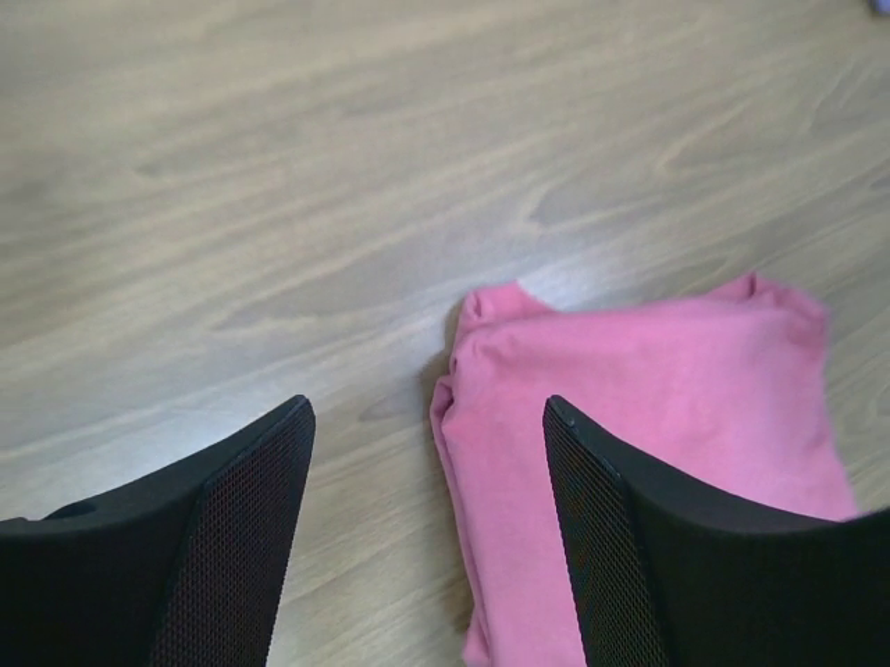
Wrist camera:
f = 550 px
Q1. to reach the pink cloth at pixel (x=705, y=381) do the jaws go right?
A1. Yes

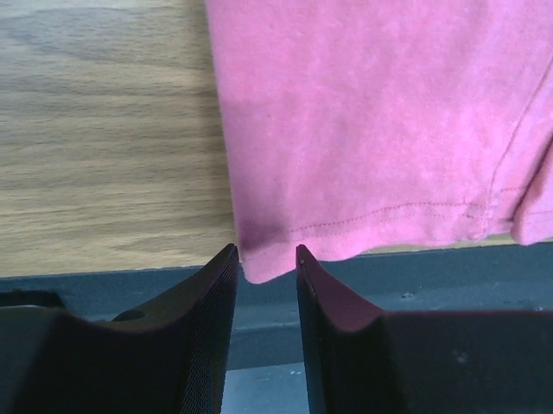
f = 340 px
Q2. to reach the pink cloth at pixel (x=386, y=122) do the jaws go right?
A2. Yes

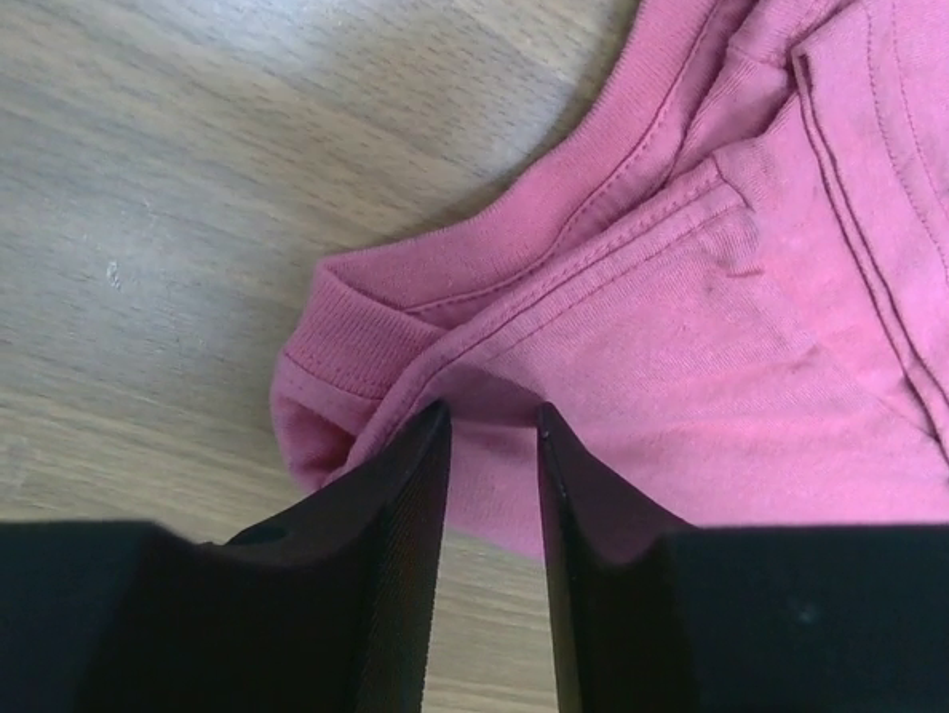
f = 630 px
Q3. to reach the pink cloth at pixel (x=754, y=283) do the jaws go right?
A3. Yes

